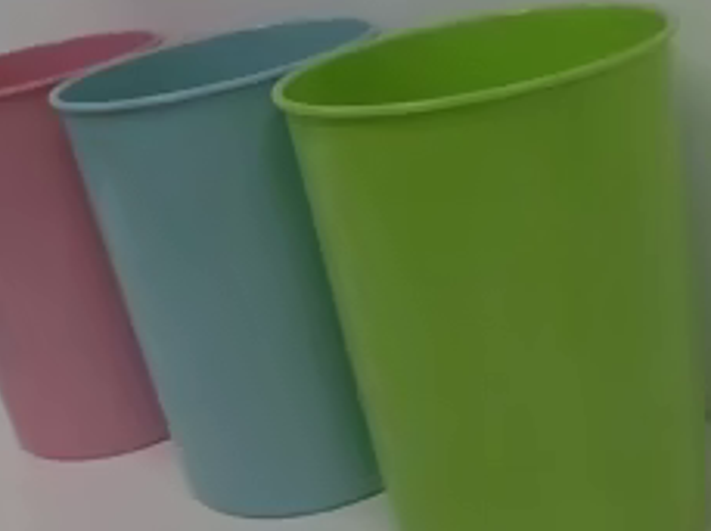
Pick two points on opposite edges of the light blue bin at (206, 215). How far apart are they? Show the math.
Physical size ≈ 25.6 cm
Opposite edges: (212, 39), (218, 508)
Size in the image = √((218 − 212)² + (508 − 39)²) = 469 px
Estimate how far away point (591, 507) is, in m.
0.500
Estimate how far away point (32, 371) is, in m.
0.707
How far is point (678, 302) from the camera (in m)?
0.497
